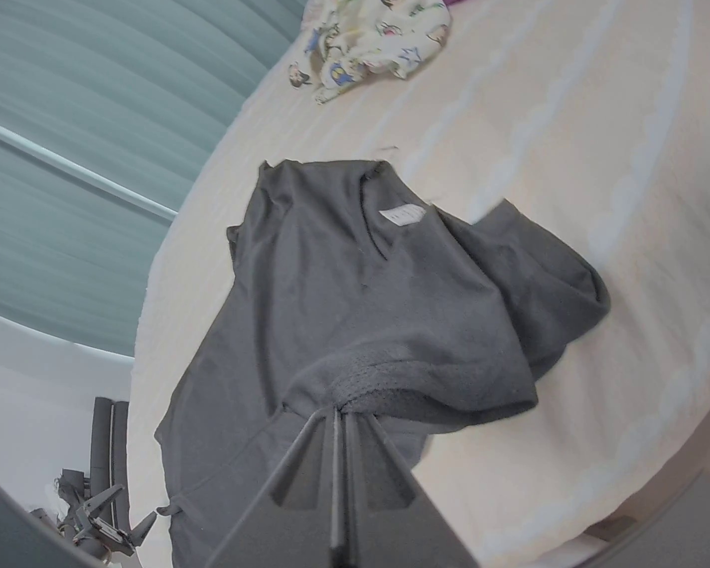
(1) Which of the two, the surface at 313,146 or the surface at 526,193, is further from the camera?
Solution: The surface at 313,146
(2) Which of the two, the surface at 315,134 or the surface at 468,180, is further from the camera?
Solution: The surface at 315,134
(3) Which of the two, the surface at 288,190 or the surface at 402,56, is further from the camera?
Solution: The surface at 288,190
